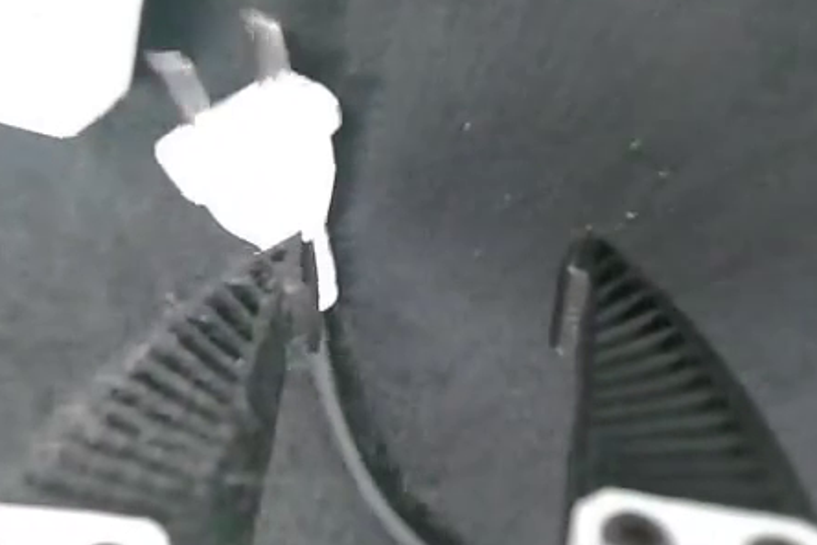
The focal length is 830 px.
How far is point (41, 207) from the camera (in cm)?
13.4
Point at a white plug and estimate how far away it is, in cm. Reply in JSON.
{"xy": [249, 155], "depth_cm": 12.7}
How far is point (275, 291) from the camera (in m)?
0.11
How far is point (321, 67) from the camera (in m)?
0.12
